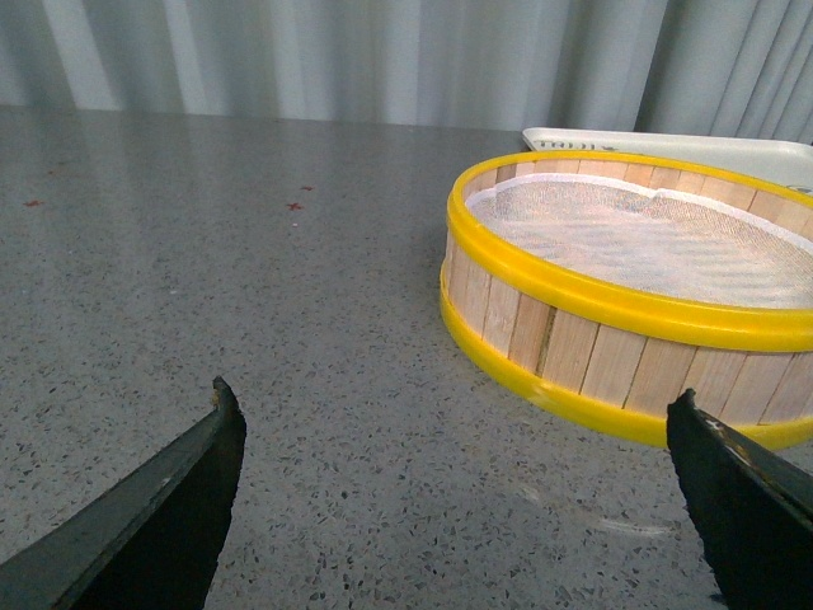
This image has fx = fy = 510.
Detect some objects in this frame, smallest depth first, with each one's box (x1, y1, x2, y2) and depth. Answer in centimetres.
- round wooden yellow-rimmed basket: [441, 151, 813, 449], 20.2 cm
- white plastic tray: [522, 127, 813, 194], 63.5 cm

